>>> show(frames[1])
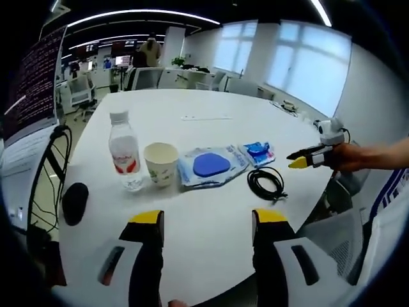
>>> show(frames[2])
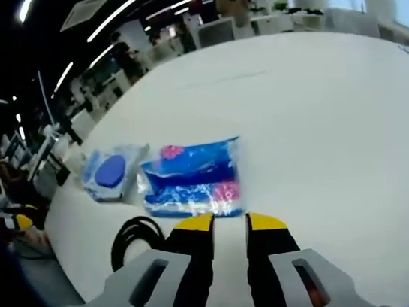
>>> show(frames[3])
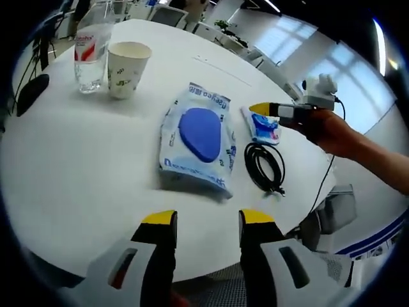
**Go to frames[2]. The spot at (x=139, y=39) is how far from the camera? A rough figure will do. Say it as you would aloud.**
three hundred thirteen centimetres

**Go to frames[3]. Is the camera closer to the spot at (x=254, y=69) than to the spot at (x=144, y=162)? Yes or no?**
no

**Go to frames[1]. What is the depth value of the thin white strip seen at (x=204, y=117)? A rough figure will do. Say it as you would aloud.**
sixty-three centimetres

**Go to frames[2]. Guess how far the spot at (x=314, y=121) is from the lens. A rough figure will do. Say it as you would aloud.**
nineteen centimetres

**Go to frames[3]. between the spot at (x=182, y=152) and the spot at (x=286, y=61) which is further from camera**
the spot at (x=286, y=61)

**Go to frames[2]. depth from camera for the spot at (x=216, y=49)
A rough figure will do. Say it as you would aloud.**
sixty-nine centimetres

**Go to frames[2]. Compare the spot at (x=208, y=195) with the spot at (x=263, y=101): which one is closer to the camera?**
the spot at (x=208, y=195)

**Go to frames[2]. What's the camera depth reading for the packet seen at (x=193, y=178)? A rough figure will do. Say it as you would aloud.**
eighteen centimetres

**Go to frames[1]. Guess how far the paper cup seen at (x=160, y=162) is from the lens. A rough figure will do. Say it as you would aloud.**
twenty-five centimetres

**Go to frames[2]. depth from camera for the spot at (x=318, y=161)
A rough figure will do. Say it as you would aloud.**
fifteen centimetres

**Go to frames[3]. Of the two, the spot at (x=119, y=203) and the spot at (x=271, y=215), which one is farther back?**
the spot at (x=271, y=215)

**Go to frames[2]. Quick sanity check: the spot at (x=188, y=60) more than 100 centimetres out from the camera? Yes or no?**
no

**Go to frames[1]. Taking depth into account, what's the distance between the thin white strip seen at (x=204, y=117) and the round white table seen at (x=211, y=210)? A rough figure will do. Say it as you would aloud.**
forty-seven centimetres

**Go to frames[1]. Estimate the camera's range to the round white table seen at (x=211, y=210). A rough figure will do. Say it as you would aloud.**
twenty-six centimetres

